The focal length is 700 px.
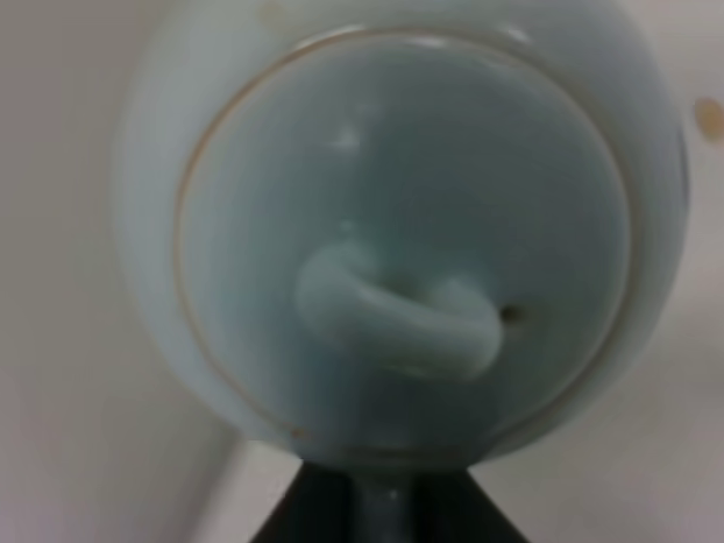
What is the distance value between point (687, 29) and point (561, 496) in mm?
171

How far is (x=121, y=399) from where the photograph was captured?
13.37 inches

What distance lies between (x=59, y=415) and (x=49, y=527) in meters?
0.059

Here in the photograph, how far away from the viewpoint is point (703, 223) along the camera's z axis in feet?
0.775

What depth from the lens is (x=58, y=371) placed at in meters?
0.330

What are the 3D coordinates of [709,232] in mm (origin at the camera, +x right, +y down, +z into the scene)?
(114, -13, 235)

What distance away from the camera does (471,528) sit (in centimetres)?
8.7

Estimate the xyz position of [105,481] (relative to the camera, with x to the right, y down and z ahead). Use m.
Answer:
(-0.128, 0.105, 0.355)

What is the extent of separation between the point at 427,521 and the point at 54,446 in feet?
0.963

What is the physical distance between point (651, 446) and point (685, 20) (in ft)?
0.493

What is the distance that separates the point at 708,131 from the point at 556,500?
13.7 cm

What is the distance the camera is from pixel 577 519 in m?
0.242

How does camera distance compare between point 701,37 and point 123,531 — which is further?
point 123,531

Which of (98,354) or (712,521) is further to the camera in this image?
(98,354)

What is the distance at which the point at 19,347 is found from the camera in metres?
0.323

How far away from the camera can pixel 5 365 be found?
32.4 cm

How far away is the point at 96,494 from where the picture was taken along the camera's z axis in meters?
0.356

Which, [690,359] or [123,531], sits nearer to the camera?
[690,359]

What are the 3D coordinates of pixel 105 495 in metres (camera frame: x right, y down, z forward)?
(-0.130, 0.113, 0.359)

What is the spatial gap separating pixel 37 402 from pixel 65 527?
0.227 feet

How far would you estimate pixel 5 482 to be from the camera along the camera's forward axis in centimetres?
34.2
